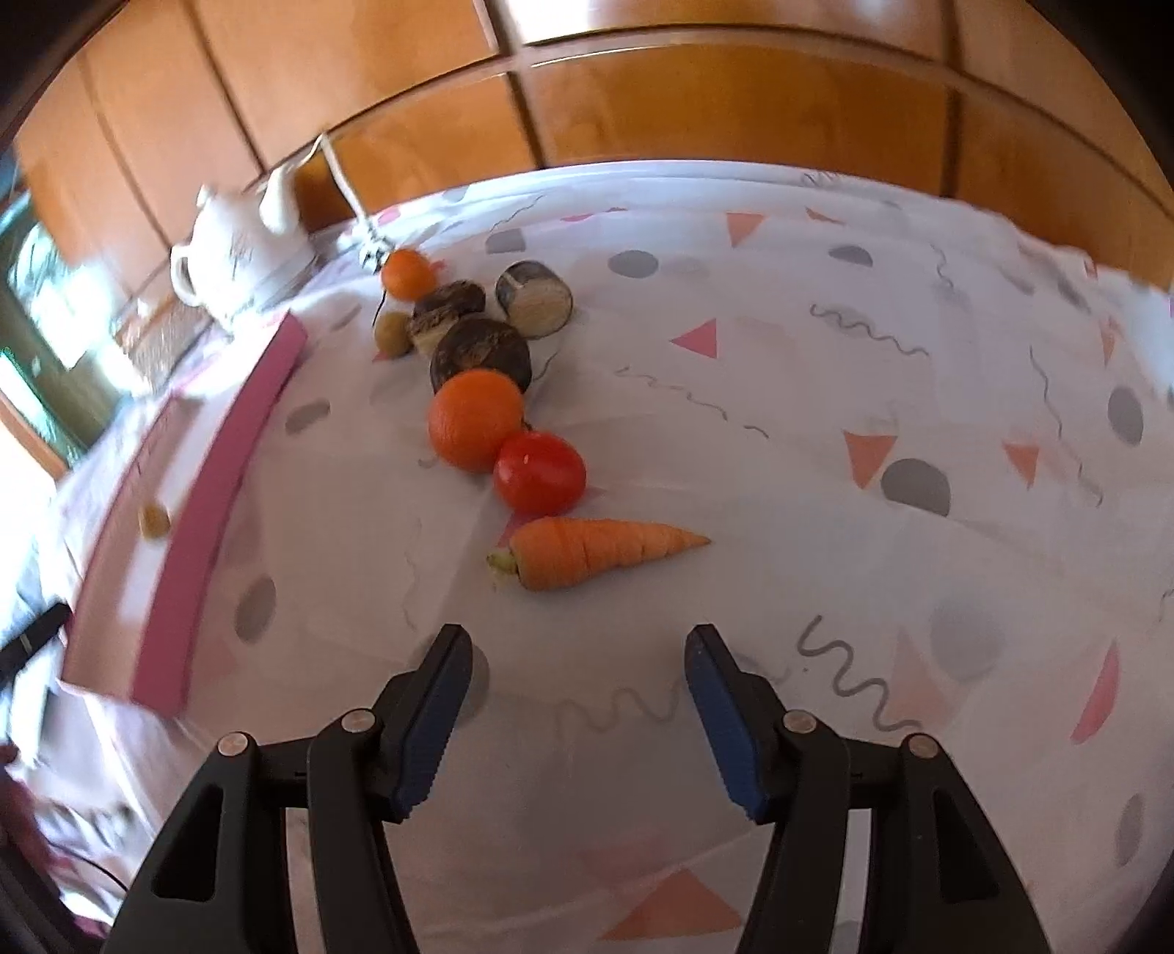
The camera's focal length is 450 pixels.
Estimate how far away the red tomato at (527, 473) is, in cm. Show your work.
Real span: about 3.1 cm
Opposite edges: (494, 473), (585, 473)
Span in the image = 585 - 494 = 91 px
Distance = focal length * real span / span in the image = 450 * 3.1 / 91 = 15.3 cm
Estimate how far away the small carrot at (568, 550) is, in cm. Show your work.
Real span: about 6.5 cm
Opposite edges: (488, 562), (693, 532)
Span in the image = sqrt((693 - 488)^2 + (562 - 532)^2) = 207 px
Distance = focal length * real span / span in the image = 450 * 6.5 / 207 = 14.1 cm
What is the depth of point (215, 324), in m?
0.487
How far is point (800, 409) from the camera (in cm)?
16.3
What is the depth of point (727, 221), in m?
0.224
